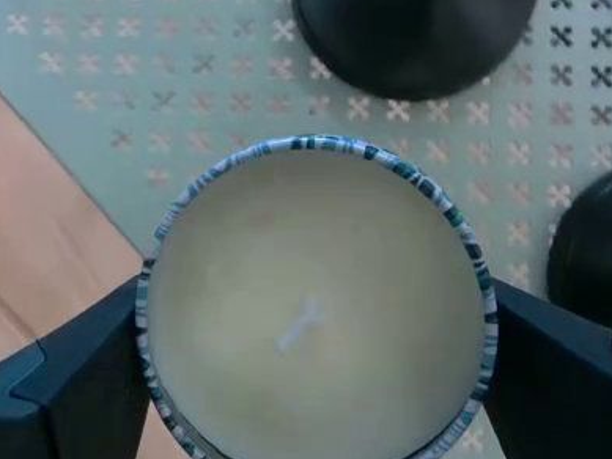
(1) How far does the surface at [65, 455] sit from the surface at [304, 236]? Answer in cm. No need to be exact.
Solution: 5 centimeters
(2) How far does the surface at [565, 14] sit from the round tin candle at [313, 329]? Answer in cm. No need to be exact.
Solution: 12 centimeters
(3) How far does the surface at [586, 85] sit from the surface at [472, 301]? Answer in cm. No need to be exact.
Solution: 10 centimeters
(4) How far does the surface at [74, 255] sit from the surface at [537, 186]? Answer in cm. No need to be exact.
Solution: 25 centimeters
